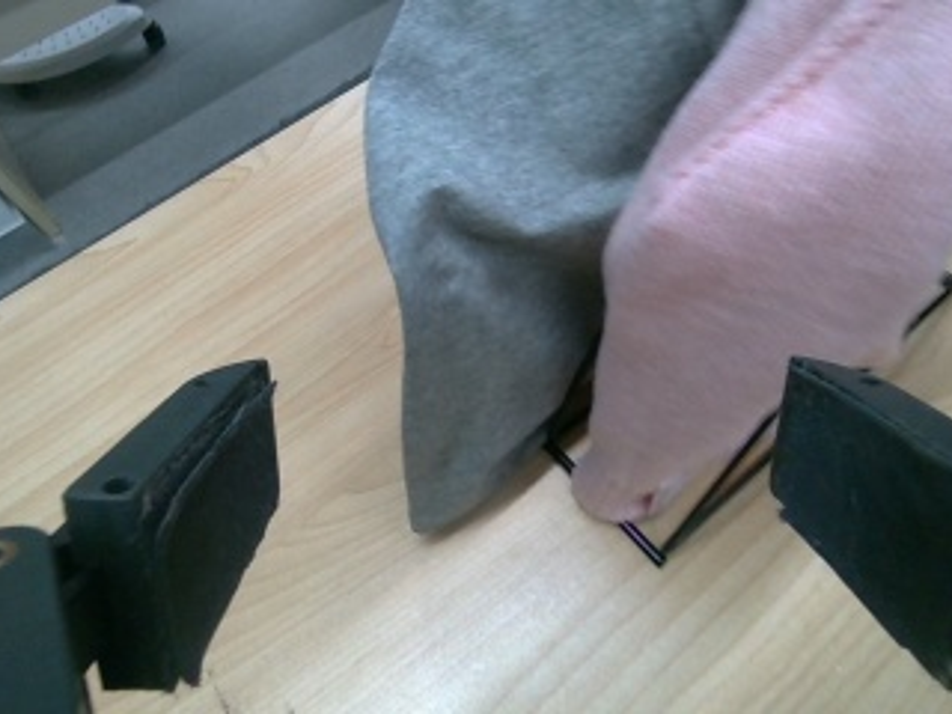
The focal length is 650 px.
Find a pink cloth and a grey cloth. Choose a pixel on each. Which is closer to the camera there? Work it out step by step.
Pink cloth: at (846, 135), depth ≈ 12.9 cm
Grey cloth: at (528, 90), depth ≈ 17.9 cm
Depths: 12.9 < 17.9
Answer: pink cloth
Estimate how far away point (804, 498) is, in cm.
9.4
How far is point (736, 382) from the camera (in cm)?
16.3
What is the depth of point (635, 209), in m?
0.152
